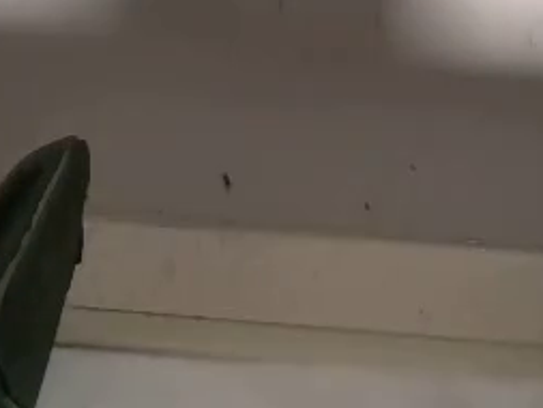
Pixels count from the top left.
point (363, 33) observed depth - 31 cm
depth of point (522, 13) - 31 cm
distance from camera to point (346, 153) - 31 cm
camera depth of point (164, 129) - 31 cm
